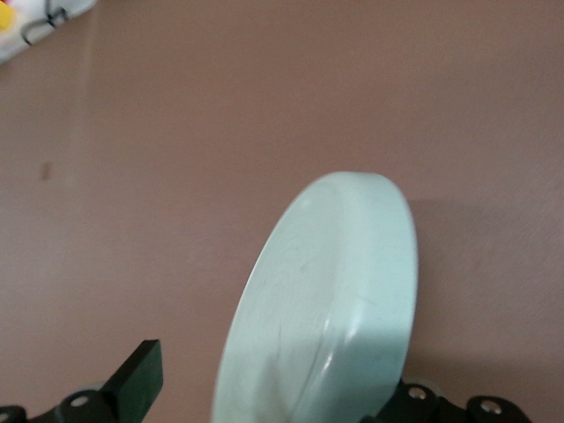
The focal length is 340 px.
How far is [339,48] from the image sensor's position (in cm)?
29.7

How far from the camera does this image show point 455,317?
8.19 inches

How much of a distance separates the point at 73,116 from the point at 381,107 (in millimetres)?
462

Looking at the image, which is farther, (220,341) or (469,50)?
(220,341)

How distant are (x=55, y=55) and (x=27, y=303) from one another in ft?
1.37

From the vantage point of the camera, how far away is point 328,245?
148 millimetres

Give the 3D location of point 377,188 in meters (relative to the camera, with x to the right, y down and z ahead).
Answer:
(0.040, -0.012, 0.146)

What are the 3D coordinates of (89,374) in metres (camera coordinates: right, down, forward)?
(-0.210, 0.171, 0.364)

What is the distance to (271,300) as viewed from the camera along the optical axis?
0.19 m

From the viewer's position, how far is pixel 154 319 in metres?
0.33

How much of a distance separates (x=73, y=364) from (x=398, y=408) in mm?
408

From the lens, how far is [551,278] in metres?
0.19

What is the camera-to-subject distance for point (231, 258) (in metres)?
0.30

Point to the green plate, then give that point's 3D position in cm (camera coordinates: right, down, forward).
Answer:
(326,300), at (1.5, 3.1, 12.6)

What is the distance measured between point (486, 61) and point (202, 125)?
26.0cm

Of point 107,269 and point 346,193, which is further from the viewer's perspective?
point 107,269

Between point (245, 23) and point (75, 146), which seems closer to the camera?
point (245, 23)

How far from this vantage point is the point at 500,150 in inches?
8.55
